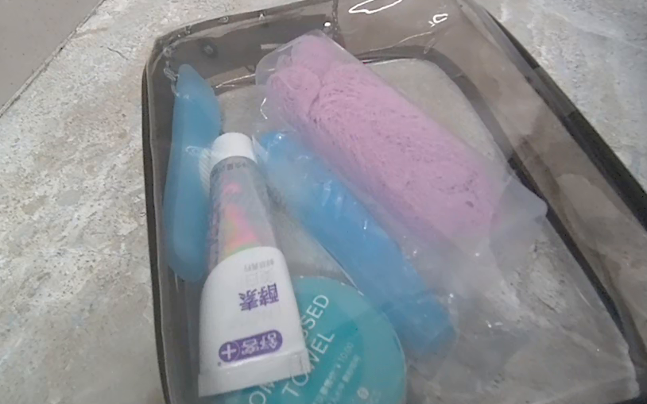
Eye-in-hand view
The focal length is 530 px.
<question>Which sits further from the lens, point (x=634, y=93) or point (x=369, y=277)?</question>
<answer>It's point (x=634, y=93).</answer>
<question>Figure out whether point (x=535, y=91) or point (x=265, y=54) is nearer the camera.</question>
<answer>Pretty sure it's point (x=535, y=91).</answer>
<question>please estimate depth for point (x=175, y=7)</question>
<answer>Maybe 327 millimeters.</answer>
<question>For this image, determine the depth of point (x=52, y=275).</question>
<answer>208 millimeters, roughly.</answer>
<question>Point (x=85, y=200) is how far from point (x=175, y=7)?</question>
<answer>Best guess: 151 millimeters.</answer>
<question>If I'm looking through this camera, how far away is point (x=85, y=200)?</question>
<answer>It's 232 millimeters away.</answer>
